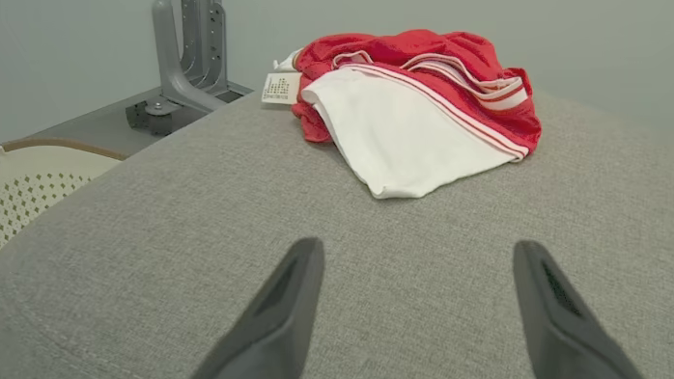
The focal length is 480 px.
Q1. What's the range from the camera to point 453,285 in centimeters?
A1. Roughly 24.2 cm from the viewpoint.

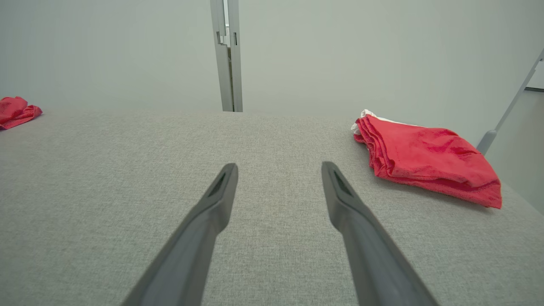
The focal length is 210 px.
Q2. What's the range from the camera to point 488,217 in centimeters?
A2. Roughly 24.3 cm from the viewpoint.

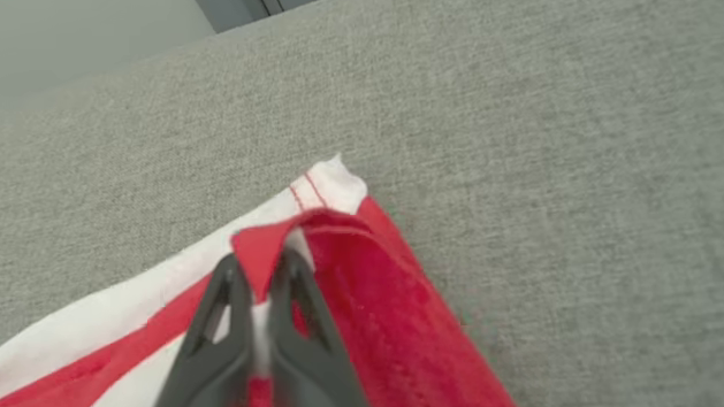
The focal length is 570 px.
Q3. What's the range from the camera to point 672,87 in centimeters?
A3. Roughly 16.5 cm from the viewpoint.

